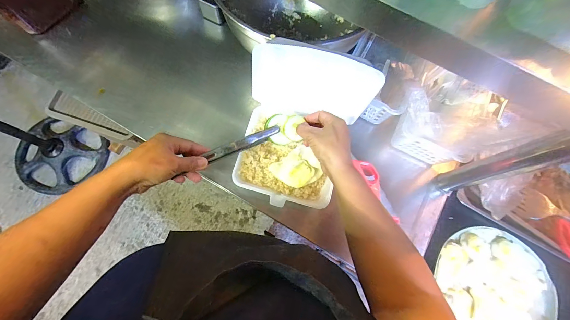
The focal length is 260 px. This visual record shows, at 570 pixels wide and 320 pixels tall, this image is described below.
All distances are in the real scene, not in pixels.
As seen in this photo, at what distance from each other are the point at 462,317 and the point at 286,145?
1.592ft

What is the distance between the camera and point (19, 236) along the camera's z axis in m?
0.27

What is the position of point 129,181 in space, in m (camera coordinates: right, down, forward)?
(-0.198, 0.027, 0.335)

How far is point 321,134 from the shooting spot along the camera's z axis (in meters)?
0.40

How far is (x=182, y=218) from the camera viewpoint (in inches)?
47.92

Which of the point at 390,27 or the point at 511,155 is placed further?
the point at 390,27

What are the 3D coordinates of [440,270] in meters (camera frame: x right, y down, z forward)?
(0.314, 0.222, 0.530)

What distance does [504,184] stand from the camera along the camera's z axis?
0.41 meters

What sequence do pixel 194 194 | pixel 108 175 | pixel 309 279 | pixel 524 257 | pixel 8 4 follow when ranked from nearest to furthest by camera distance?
pixel 309 279 < pixel 108 175 < pixel 8 4 < pixel 524 257 < pixel 194 194

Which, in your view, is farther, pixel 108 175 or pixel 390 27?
pixel 390 27

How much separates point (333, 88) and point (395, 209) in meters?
0.35

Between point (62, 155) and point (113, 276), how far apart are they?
1.29 metres

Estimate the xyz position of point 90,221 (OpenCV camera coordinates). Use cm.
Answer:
(-22.9, 7.2, 30.9)

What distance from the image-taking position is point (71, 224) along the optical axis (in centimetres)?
29.6

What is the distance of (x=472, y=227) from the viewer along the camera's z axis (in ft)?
1.86

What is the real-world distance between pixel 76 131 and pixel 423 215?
1466 millimetres

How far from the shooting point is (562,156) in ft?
1.04

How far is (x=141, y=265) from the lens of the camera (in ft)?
0.83

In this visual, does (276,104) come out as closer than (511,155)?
No

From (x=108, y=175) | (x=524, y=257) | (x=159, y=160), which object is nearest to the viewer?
(x=108, y=175)

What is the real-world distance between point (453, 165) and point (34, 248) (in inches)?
24.94

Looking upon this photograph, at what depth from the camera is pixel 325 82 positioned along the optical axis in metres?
0.45

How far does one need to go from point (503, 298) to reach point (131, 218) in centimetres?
132.5
